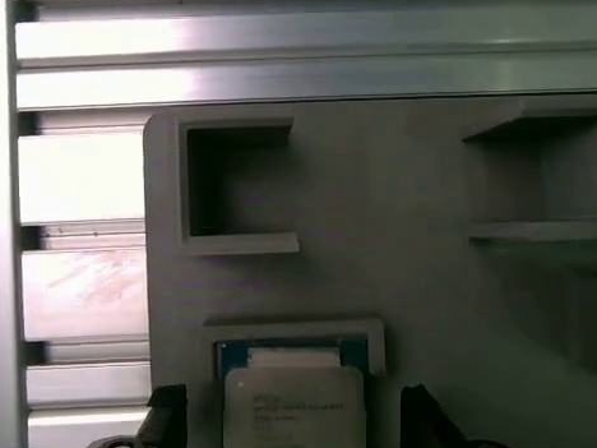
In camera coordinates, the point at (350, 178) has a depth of 17 centimetres.
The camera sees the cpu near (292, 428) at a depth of 15 centimetres.
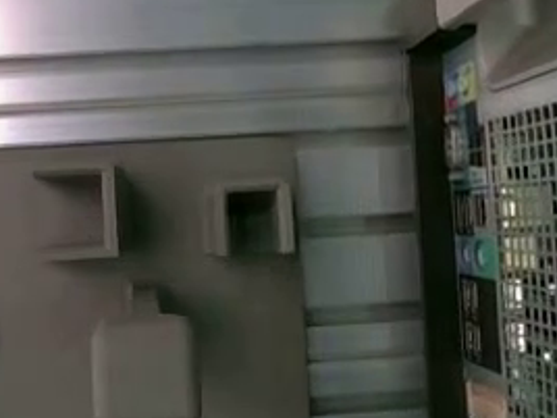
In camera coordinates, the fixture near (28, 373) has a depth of 35 centimetres.
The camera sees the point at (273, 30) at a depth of 37 centimetres.
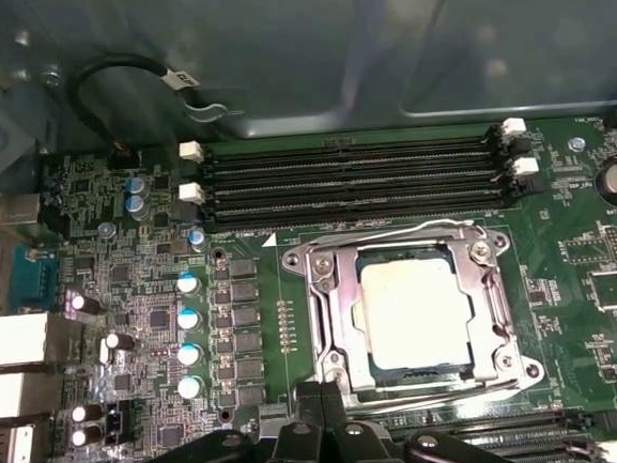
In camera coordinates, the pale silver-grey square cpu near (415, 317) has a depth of 17 centimetres.
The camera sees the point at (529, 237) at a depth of 20 centimetres.
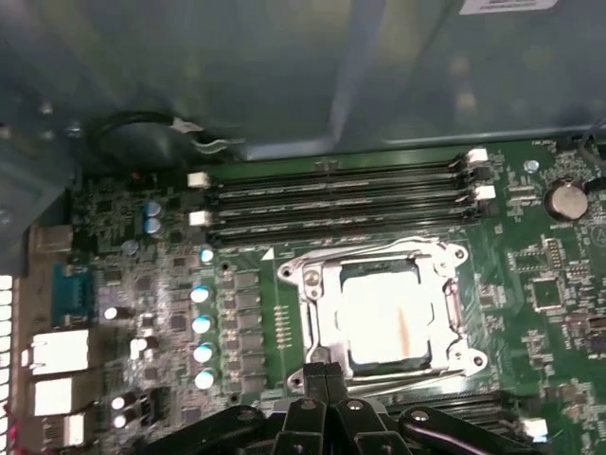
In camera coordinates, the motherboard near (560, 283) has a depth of 20 centimetres.
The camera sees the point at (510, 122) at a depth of 20 centimetres.
